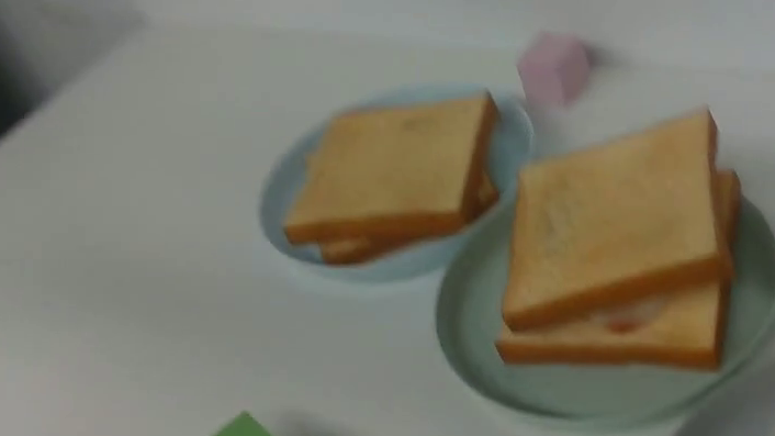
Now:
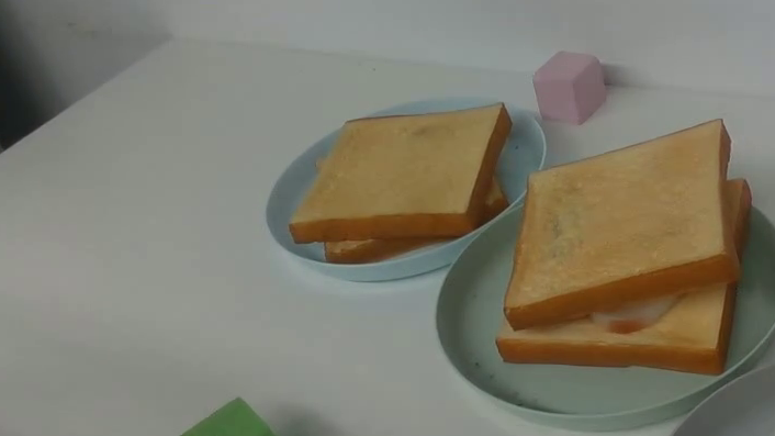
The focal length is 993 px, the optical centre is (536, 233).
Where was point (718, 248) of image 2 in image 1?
[709, 247]
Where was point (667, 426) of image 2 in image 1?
[668, 427]
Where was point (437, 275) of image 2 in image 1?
[433, 275]
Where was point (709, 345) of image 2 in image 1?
[705, 343]
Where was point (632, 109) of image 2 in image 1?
[619, 90]
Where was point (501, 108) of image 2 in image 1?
[486, 97]
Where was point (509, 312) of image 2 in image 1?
[507, 316]
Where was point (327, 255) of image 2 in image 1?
[323, 256]
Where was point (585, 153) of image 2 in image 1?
[573, 142]
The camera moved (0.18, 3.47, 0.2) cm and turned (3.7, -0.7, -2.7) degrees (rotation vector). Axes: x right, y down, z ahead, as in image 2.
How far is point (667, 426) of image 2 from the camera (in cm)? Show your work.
In image 1: (668, 427)
Lens distortion: small
With the camera's turn undone = (668, 427) rotated by (-3.7, 0.7, 2.7) degrees = (671, 501)
Shift in y = 501 - 426 = 75 px
Pixels from centre = 501 - 233 = 268 px
Depth = (focal length * move down - pixels from centre * move ahead) / shift = (993 * 3.47 - 268 * 0.2) / 75 = (3445.71 - 53.6) / 75 = 3392.11 / 75 = 45.2 cm
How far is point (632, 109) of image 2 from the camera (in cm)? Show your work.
In image 1: (619, 90)
Lens distortion: small
With the camera's turn undone = (619, 90) rotated by (-3.7, 0.7, 2.7) degrees = (636, 159)
Shift in y = 159 - 109 = 50 px
Pixels from centre = 159 - 233 = -74 px
Depth = (focal length * move down - pixels from centre * move ahead) / shift = (993 * 3.47 - (-74) * 0.2) / 50 = (3445.71 - (-14.8)) / 50 = 3460.51 / 50 = 69.2 cm
